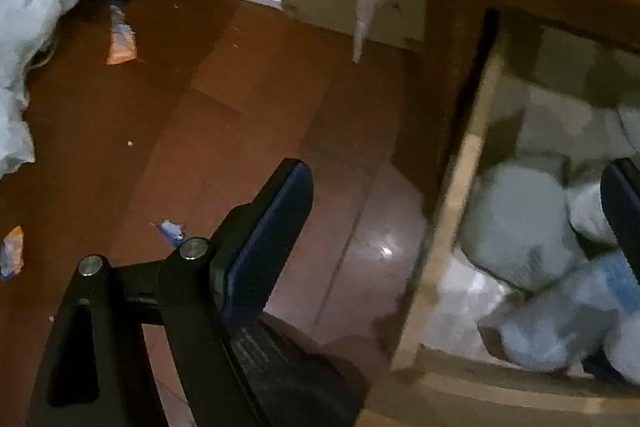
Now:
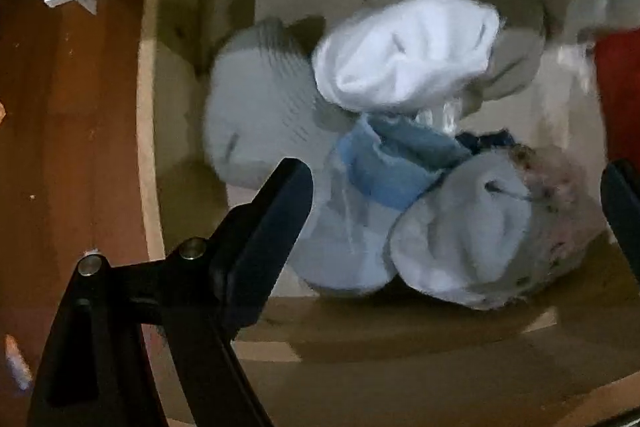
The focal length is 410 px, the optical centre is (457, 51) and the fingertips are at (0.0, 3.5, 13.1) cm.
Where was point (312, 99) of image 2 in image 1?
[562, 222]
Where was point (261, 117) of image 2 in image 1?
[526, 223]
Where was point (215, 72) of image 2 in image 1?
[500, 177]
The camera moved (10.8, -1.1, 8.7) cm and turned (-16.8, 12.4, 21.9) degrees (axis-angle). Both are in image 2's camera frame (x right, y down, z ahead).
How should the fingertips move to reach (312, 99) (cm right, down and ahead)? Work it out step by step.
In image 1: (562, 222)
Lens distortion: too large to triangulate
Estimated depth ≈ 19.4 cm
Right of the camera ≈ -7.2 cm
Down from the camera ≈ 2.4 cm
From the fingertips = (right, down, depth) − fingertips = (-7.2, 2.4, 19.4) − (0.0, 3.5, 13.1) = (-7.2, -1.1, 6.3) cm
Between the fingers? no
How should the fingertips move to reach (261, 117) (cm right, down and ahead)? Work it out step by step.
In image 1: (526, 223)
Lens distortion: too large to triangulate
Estimated depth ≈ 18.1 cm
Right of the camera ≈ -9.5 cm
Down from the camera ≈ 3.2 cm
From the fingertips = (right, down, depth) − fingertips = (-9.5, 3.2, 18.1) − (0.0, 3.5, 13.1) = (-9.5, -0.3, 5.0) cm
Between the fingers? no
